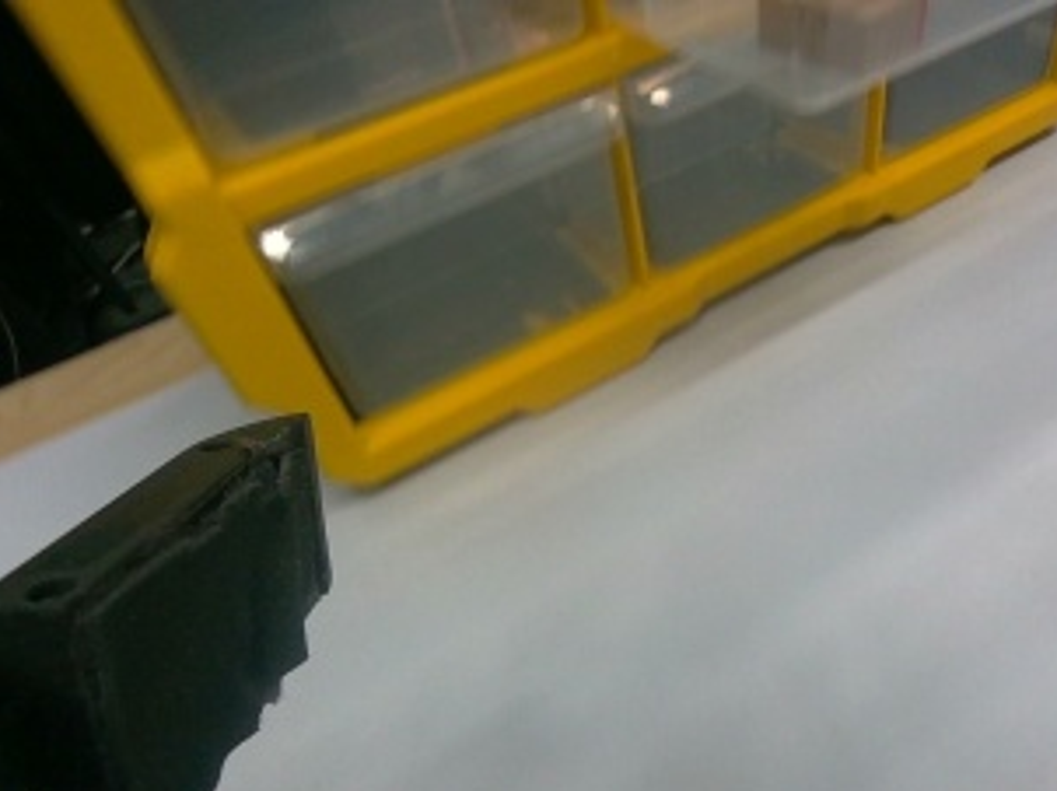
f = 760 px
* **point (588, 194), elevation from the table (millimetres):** 74
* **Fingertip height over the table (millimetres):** 119
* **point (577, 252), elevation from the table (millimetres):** 54
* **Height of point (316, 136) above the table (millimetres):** 124
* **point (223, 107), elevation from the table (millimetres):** 138
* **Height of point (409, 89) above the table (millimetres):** 126
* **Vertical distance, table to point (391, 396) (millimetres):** 34
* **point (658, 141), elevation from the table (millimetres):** 82
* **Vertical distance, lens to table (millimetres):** 208
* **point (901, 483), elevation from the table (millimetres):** 0
